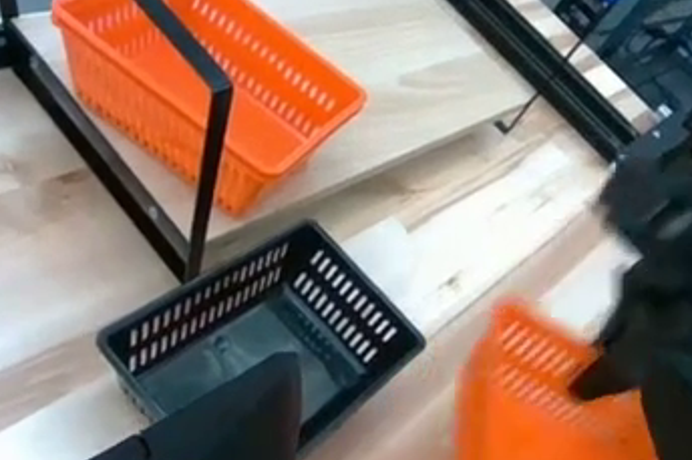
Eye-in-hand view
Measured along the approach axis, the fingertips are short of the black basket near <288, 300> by 12.2 in.
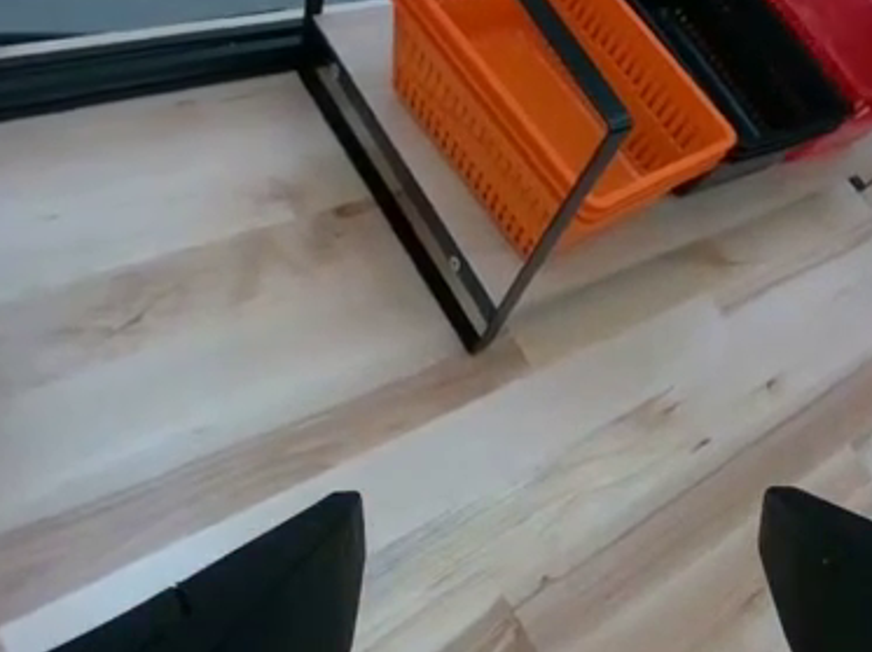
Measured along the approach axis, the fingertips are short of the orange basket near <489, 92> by 9.9 in.
